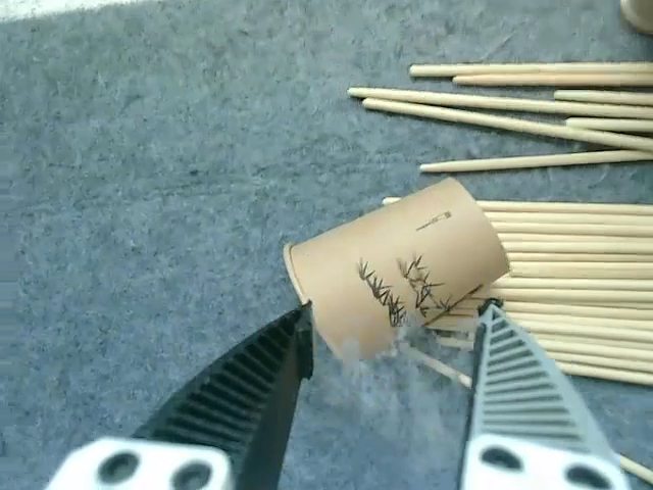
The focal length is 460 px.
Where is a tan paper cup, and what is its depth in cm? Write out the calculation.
Location: (402, 262)
Opposite edges: (374, 211), (422, 324)
Span in the image = √((422 − 374)² + (324 − 211)²) = 123 px
True span ≈ 5.5 cm
Depth = focal length × true span ÷ span in the image = 460 × 5.5 ÷ 123 = 20.6 cm
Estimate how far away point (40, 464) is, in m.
0.30
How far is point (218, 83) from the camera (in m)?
0.28
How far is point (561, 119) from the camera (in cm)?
24.5
